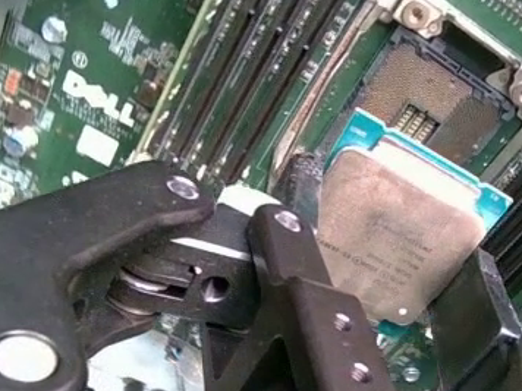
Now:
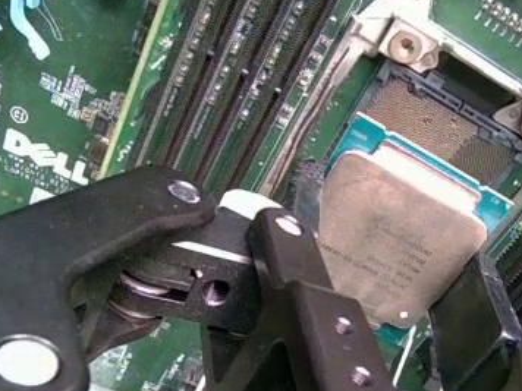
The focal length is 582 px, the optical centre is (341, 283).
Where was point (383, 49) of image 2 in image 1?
[397, 16]
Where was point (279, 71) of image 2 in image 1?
[307, 31]
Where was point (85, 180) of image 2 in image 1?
[131, 122]
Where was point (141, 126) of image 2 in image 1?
[187, 73]
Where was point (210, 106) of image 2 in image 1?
[246, 59]
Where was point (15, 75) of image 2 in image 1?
[80, 23]
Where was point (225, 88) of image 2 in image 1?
[260, 44]
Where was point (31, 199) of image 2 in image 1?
[81, 137]
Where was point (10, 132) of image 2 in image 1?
[70, 74]
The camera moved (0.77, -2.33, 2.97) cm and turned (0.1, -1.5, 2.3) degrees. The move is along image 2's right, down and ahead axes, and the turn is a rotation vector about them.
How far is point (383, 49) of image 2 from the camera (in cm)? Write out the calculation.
In image 1: (397, 16)
Lens distortion: small
Without the rotation = (397, 16) rotated by (-0.1, 1.5, -2.3) degrees = (402, 14)
Parallax in y = 14 - 49 = -35 px
Pixels from centre = 14 - 283 = -269 px
Depth = (focal length × move down - pixels from centre × move ahead) / parallax = (582 × (-2.33) - (-269) × 2.97) / (-35) = (-1356.06 - (-798.93)) / (-35) = -557.13 / (-35) = 15.9 cm
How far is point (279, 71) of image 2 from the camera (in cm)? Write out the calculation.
In image 1: (307, 31)
Lens distortion: small
Without the rotation = (307, 31) rotated by (-0.1, 1.5, -2.3) degrees = (312, 34)
Parallax in y = 34 - 71 = -37 px
Pixels from centre = 34 - 283 = -249 px
Depth = (focal length × move down - pixels from centre × move ahead) / parallax = (582 × (-2.33) - (-249) × 2.97) / (-37) = (-1356.06 - (-739.53)) / (-37) = -616.53 / (-37) = 16.7 cm
